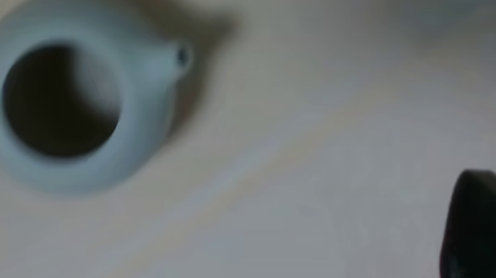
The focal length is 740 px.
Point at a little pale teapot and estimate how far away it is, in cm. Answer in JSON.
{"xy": [75, 76], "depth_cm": 34.5}
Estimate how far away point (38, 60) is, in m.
0.328
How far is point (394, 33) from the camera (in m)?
0.350
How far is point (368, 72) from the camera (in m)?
0.352
